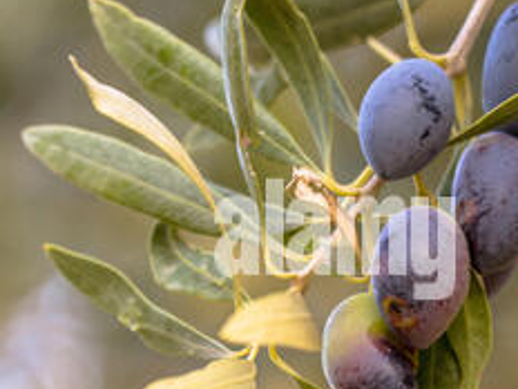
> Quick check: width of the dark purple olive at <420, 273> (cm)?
1.3 centimeters.
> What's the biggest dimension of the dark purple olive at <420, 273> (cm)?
2.0 centimeters.
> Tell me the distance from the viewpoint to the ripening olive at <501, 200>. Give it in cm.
23.5 centimeters.
